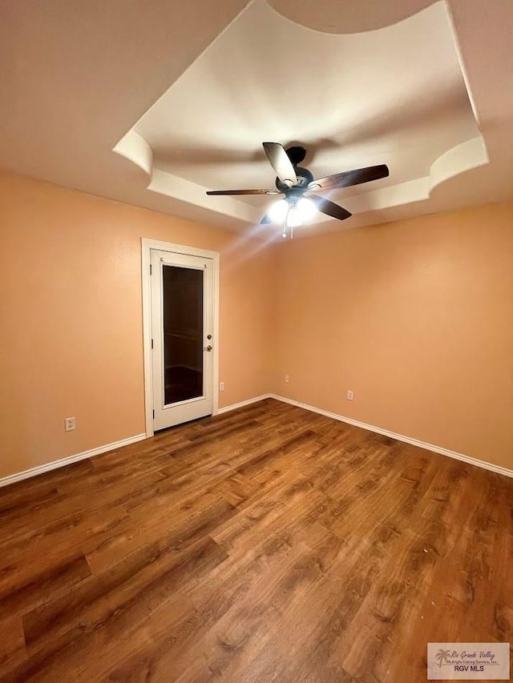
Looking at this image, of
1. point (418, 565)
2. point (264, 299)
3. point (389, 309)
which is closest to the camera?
point (418, 565)

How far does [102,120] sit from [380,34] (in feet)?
4.59

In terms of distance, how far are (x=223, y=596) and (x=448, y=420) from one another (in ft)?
8.40

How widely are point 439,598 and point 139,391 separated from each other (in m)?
2.75

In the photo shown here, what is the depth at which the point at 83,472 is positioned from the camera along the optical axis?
2387 mm

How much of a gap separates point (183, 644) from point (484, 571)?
1.64 m

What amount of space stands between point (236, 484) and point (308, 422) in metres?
1.50

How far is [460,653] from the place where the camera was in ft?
3.93

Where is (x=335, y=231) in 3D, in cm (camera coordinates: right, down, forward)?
(98, -137, 345)

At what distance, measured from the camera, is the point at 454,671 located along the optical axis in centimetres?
114

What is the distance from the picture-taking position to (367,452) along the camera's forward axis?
282 cm

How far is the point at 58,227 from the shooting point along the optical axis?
7.48 ft

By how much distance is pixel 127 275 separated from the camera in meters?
2.70

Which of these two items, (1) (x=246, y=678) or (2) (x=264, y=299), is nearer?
(1) (x=246, y=678)

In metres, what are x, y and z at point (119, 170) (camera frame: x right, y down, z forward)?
(-0.99, -1.22, 2.00)

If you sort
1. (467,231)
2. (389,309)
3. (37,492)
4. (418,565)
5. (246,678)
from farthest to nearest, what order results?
(389,309) → (467,231) → (37,492) → (418,565) → (246,678)

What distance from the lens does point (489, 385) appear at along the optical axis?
256 centimetres

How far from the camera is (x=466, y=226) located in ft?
8.50

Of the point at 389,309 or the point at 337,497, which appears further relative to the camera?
the point at 389,309

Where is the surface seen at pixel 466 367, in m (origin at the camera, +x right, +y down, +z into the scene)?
(2.01, 0.25, 2.67)

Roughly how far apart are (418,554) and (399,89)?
264cm

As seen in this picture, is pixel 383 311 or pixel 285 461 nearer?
pixel 285 461

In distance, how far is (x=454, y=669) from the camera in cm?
114
